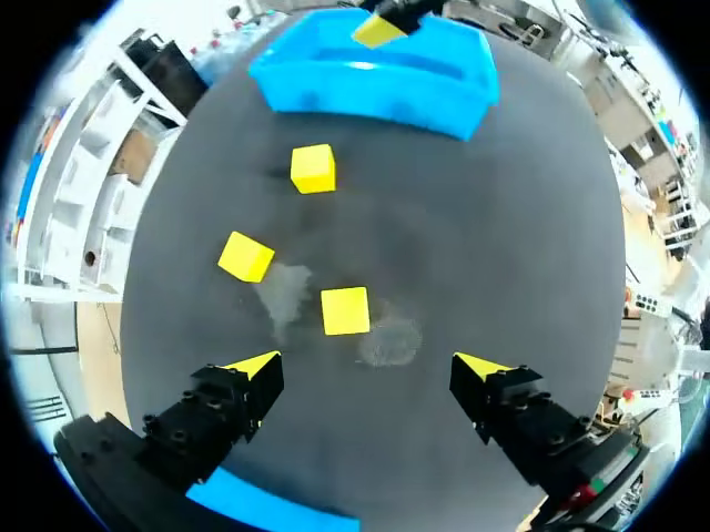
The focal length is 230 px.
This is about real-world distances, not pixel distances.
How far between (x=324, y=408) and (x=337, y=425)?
0.020 m

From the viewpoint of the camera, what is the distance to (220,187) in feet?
0.655

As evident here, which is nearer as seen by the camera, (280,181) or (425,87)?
(425,87)

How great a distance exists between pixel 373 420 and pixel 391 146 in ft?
0.815

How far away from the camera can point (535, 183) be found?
7.57 inches

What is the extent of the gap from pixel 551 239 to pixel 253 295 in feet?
0.968

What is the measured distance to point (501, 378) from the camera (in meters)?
0.068

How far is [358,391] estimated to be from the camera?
174 mm

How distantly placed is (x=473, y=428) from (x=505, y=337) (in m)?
0.092

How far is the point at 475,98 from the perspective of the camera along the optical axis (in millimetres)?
135

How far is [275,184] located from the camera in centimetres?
19.8

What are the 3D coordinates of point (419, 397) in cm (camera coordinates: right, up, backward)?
(4.5, -10.6, -17.2)

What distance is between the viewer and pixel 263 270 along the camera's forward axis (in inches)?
7.18

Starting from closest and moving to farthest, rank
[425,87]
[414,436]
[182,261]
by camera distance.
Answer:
1. [425,87]
2. [414,436]
3. [182,261]

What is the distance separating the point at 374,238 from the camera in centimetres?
18.9

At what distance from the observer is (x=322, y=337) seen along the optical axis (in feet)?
0.591

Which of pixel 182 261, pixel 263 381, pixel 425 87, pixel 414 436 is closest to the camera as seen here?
pixel 263 381

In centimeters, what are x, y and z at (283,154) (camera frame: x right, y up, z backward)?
(-8.2, 11.6, -20.2)

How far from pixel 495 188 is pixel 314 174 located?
167 mm

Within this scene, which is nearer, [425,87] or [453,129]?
[425,87]

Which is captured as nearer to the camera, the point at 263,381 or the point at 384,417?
the point at 263,381

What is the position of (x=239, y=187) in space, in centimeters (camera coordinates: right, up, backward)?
(-12.7, 8.3, -19.9)

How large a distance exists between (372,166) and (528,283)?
0.595 ft
